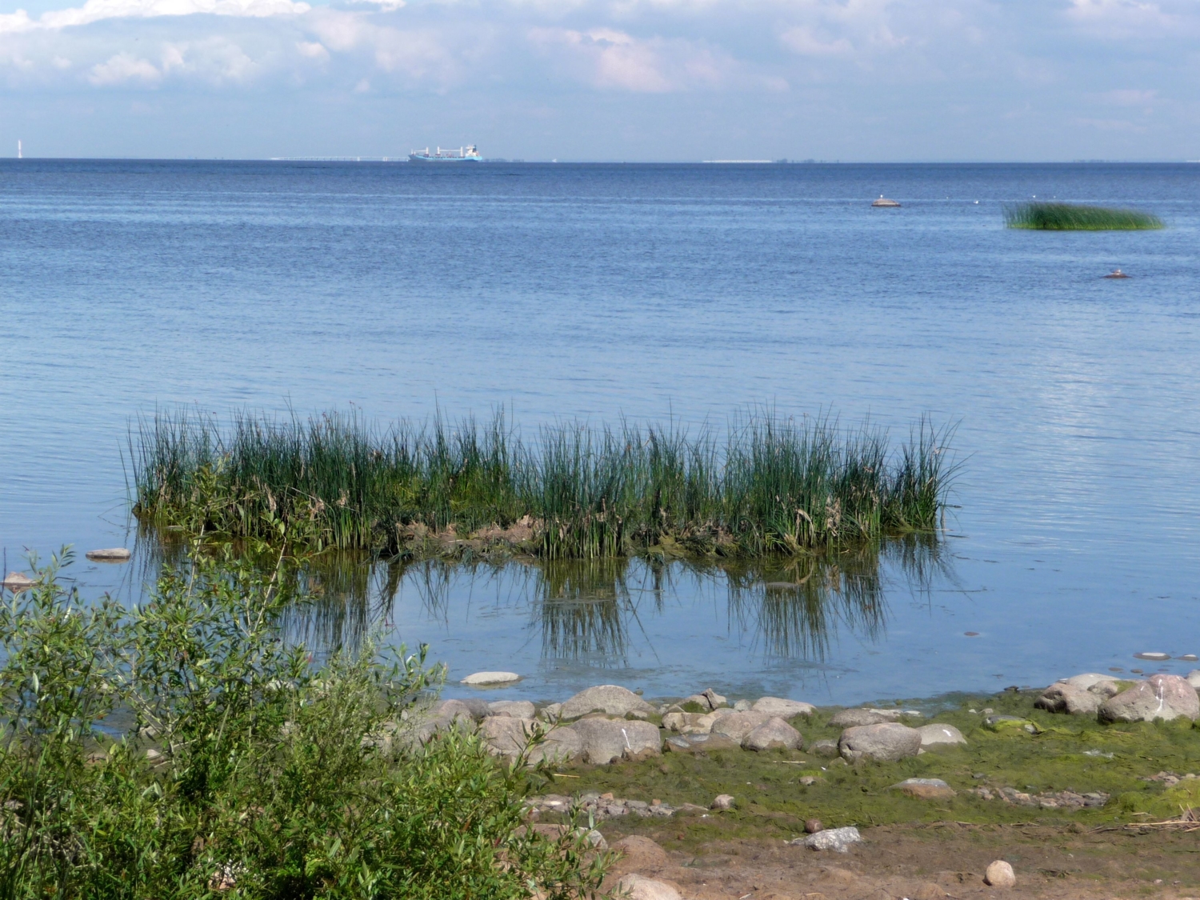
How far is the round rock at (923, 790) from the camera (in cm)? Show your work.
Edges: (891, 788), (953, 790)
Real size ≈ 28.6 cm
Size in the image = sqrt((953 - 891)^2 + (790 - 788)^2) = 62 px
Focal length ≈ 2660 px
Depth = focal length * real size / size in the image = 2660 * 28.6 / 62 = 1227.0 cm
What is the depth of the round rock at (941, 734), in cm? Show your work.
Edges: (920, 744), (965, 739)
Real size ≈ 24.1 cm
Size in the image = sqrt((965 - 920)^2 + (744 - 739)^2) = 45 px
Depth = focal length * real size / size in the image = 2660 * 24.1 / 45 = 1424.6 cm
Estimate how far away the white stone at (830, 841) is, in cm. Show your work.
Edges: (804, 844), (861, 836)
Real size ≈ 23.6 cm
Size in the image = sqrt((861 - 804)^2 + (844 - 836)^2) = 58 px
Depth = focal length * real size / size in the image = 2660 * 23.6 / 58 = 1082.3 cm
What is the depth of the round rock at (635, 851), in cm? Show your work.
Edges: (612, 849), (663, 849)
Real size ≈ 19.9 cm
Size in the image = 663 - 612 = 51 px
Depth = focal length * real size / size in the image = 2660 * 19.9 / 51 = 1037.9 cm
